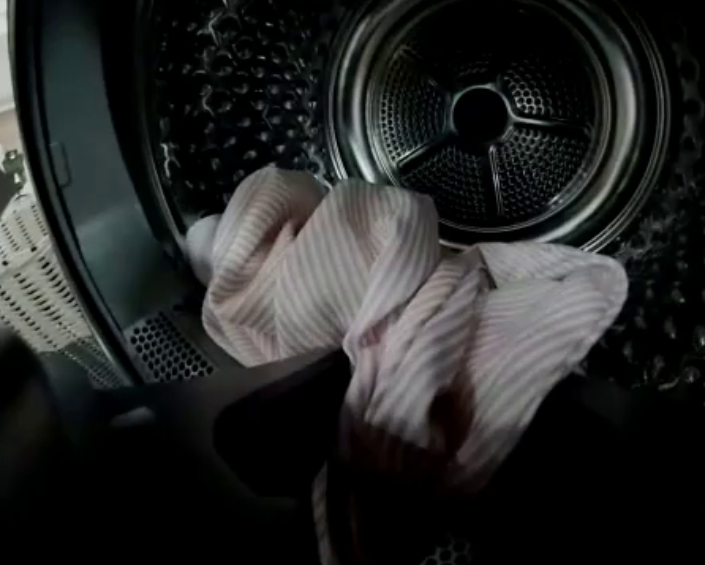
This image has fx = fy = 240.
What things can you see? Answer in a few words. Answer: Striped cloth, metal drum, white basket, dark gripper
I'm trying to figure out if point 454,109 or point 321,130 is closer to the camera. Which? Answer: point 454,109
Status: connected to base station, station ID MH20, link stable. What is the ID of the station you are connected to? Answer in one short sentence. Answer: The station ID is MH20.
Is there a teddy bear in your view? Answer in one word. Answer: No
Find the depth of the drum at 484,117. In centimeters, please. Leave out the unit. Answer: 25.9
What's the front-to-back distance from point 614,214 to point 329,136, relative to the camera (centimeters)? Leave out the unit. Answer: 17.0
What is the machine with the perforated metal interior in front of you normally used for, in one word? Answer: Laundry
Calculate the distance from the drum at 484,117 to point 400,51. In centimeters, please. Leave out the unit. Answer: 16.9
